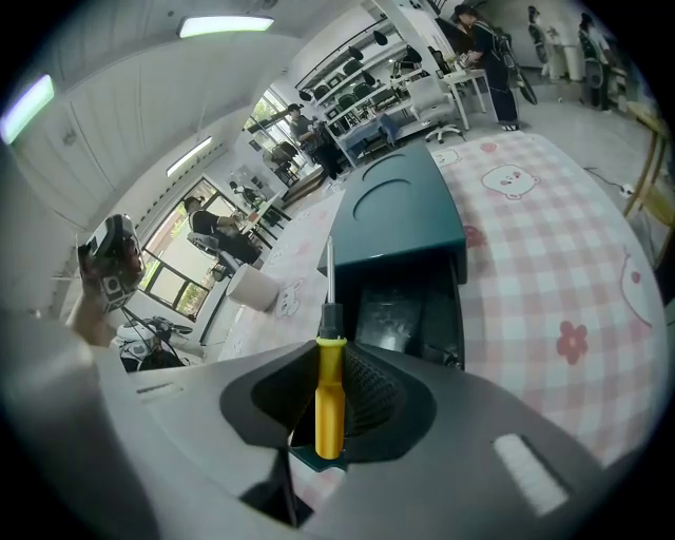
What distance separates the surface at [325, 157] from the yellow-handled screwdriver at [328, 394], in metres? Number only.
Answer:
3.420
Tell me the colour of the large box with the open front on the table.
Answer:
The box is dark teal green.
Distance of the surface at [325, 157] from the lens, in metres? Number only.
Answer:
2.722
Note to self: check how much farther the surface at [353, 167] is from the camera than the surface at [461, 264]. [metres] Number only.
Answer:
2.712
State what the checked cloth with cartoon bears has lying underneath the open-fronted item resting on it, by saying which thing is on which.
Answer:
The open-fronted box is on the checked cloth.
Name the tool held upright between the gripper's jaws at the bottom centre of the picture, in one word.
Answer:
Screwdriver
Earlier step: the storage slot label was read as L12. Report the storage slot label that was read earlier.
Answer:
Slot L12
